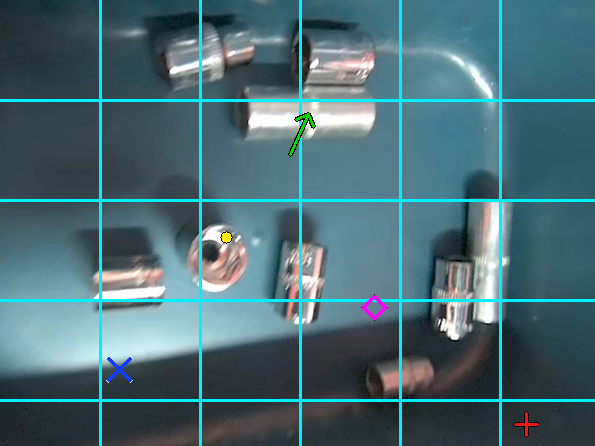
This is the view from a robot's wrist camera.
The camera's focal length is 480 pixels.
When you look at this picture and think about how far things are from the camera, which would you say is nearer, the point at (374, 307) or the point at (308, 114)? the point at (308, 114)
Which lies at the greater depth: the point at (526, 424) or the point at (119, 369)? the point at (526, 424)
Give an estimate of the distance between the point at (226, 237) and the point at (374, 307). 77mm
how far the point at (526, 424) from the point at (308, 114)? 136mm
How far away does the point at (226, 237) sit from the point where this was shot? 155mm
